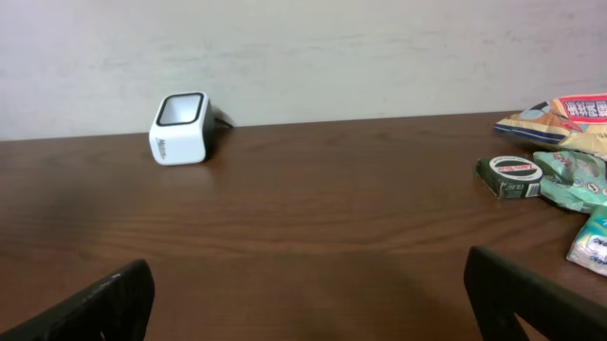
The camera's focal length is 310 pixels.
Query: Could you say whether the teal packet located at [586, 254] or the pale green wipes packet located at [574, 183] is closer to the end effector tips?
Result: The teal packet.
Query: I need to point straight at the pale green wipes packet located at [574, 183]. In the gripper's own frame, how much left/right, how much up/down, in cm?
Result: 30.1 cm to the right, 8.3 cm down.
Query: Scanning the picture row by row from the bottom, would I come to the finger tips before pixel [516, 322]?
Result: No.
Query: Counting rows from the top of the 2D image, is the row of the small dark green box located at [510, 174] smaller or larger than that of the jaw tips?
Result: Smaller.
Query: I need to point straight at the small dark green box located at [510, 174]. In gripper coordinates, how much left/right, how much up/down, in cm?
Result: 25.5 cm to the right, 9.0 cm down.
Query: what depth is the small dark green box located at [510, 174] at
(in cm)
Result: 37.3 cm.
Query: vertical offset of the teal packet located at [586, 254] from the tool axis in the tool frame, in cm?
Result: 11.4 cm down.
